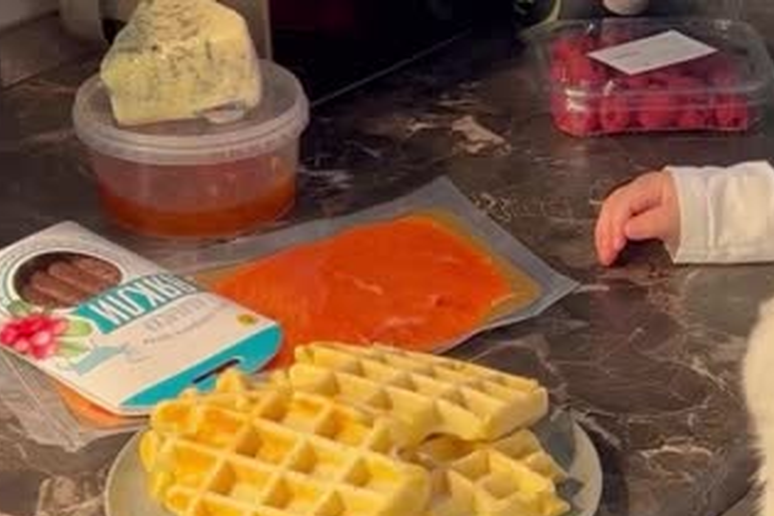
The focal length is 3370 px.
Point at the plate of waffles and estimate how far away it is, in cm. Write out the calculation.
Position in the image: (352, 487)
Opposite edges: (106, 502), (598, 473)
Size in pixels = √((598 - 106)² + (502 - 473)²) = 493 px
True size ≈ 25.8 cm
Depth = focal length × true size / size in pixels = 3370 × 25.8 / 493 = 176.4 cm
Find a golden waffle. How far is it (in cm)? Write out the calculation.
Position in the image: (281, 480)
Opposite edges: (141, 455), (426, 502)
Size in pixels = √((426 - 141)² + (502 - 455)²) = 289 px
True size ≈ 15.0 cm
Depth = focal length × true size / size in pixels = 3370 × 15.0 / 289 = 174.9 cm
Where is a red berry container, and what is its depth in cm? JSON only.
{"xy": [657, 87], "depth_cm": 224.0}
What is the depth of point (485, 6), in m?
2.40
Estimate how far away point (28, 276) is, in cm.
197.2
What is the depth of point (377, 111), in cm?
226.4
